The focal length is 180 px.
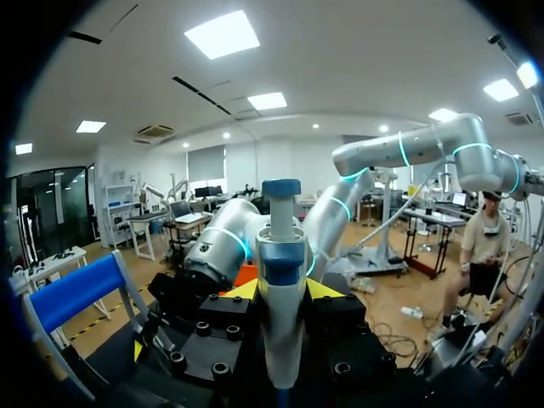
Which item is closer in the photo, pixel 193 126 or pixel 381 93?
pixel 381 93

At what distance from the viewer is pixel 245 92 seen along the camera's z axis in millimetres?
2342

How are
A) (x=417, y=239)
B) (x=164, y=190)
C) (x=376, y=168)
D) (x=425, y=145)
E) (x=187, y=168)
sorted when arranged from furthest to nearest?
1. (x=187, y=168)
2. (x=164, y=190)
3. (x=417, y=239)
4. (x=376, y=168)
5. (x=425, y=145)

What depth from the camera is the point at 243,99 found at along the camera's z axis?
2.62 m

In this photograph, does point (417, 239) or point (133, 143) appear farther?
point (133, 143)

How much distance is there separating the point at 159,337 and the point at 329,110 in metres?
3.98

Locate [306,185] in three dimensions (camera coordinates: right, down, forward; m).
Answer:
(0.754, -0.781, 5.210)

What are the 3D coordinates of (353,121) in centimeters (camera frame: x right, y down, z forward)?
(167.1, -208.8, 355.1)

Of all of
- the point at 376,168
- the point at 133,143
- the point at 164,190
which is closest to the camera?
the point at 376,168

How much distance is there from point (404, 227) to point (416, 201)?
701mm

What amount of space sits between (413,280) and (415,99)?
113.48 inches

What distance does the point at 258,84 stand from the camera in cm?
213.5

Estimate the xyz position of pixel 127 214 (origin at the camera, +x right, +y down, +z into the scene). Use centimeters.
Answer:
(-384.8, 5.4, 330.8)

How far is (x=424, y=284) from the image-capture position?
146.5cm

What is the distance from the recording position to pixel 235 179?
5.51 metres

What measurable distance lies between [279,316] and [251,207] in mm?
301

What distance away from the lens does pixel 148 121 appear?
250.6 centimetres

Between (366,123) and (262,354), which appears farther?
(366,123)

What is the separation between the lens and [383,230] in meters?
2.13

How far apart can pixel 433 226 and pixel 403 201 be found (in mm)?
1021

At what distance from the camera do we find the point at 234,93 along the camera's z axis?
234.1 centimetres

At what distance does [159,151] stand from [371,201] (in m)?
6.39

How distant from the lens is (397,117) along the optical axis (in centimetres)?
298.4
